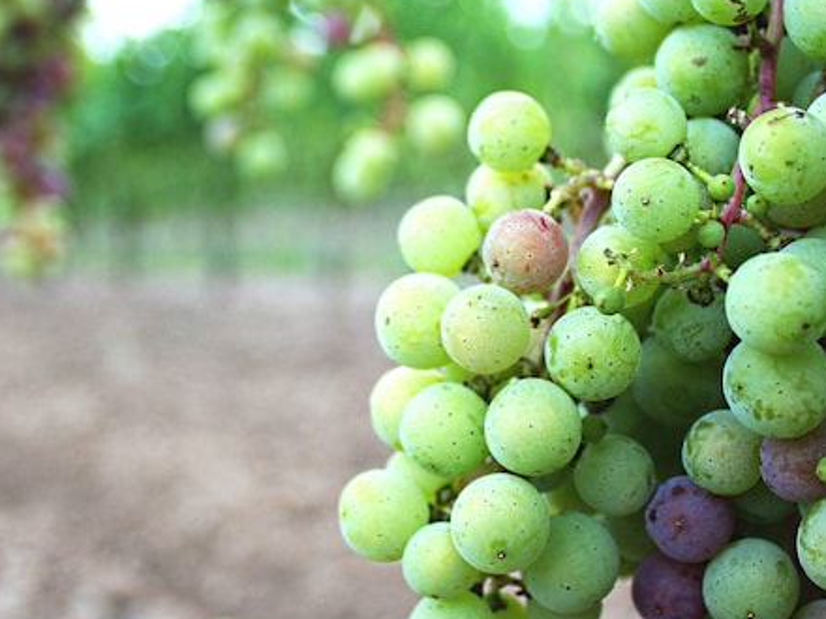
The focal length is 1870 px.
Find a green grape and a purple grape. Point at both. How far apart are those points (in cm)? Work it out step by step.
Green grape: at (780, 389), depth ≈ 23.1 cm
Purple grape: at (688, 520), depth ≈ 24.7 cm
Gap in the image plane ≈ 2.1 cm
Depth gap = 24.7 - 23.1 = 1.6 cm
Total distance = sqrt(gap in the image plane^2 + depth gap^2) = sqrt(2.1^2 + 1.6^2) = 2.6 cm
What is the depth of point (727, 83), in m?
0.257
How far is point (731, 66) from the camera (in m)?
0.257
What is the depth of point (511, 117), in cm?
26.9
